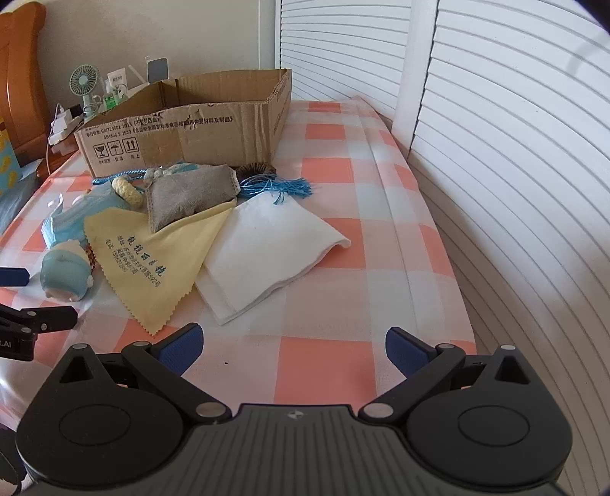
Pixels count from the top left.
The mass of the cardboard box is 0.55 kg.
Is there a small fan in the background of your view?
Yes, there is a small fan in the background.

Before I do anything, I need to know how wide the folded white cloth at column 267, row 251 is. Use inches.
4.1

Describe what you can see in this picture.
A black gripper reaches over a checked tablecloth holding a pile of small items, including a grey pouch, a yellow packet and a folded white cloth, with an open cardboard box behind them.

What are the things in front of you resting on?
They are on a table with a pink and white checked cloth.

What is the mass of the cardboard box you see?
0.55 kg

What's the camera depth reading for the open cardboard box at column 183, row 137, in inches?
10.3

